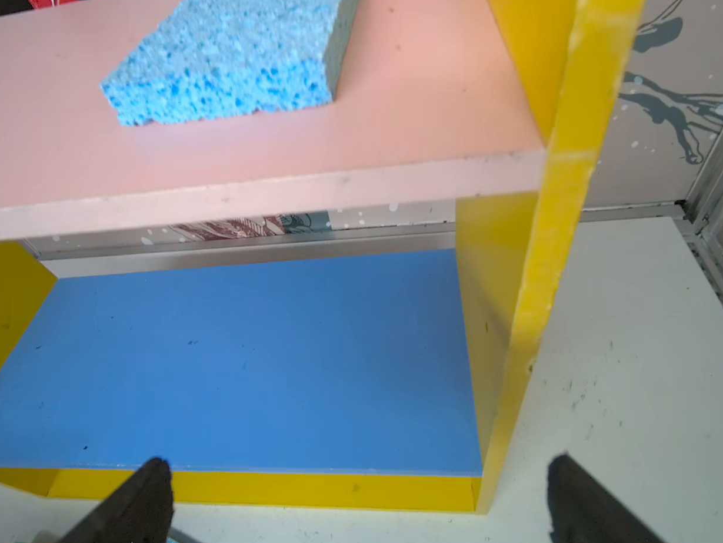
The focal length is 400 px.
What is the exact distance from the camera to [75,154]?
12.7cm

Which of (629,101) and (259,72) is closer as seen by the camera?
(259,72)

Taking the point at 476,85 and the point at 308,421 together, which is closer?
the point at 476,85

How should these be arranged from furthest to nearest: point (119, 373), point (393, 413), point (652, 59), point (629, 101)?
point (629, 101) → point (652, 59) → point (119, 373) → point (393, 413)

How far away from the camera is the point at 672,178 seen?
0.574 metres

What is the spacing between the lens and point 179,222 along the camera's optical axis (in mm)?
114

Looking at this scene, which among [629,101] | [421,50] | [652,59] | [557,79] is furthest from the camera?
[629,101]

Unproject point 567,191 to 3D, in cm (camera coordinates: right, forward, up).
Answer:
(5.2, 10.0, 1.9)

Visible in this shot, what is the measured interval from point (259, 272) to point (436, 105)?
35.9 centimetres

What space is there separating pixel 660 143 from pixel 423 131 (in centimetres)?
59.7

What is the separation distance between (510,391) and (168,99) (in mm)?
179

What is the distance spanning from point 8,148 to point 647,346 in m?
0.576

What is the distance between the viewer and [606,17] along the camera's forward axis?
70 millimetres

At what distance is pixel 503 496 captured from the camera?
0.407m

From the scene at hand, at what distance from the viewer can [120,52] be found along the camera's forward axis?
0.180 m

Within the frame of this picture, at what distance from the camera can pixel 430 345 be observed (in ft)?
1.170

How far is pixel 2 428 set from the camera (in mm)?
384

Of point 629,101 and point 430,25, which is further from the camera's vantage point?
point 629,101

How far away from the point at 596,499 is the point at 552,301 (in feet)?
0.216

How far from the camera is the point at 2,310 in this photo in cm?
43.0

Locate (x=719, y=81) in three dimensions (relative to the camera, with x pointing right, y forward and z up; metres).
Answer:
(0.430, 0.467, 0.214)

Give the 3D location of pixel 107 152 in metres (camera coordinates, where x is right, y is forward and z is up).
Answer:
(-0.081, 0.124, 0.036)

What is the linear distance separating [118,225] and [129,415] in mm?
319
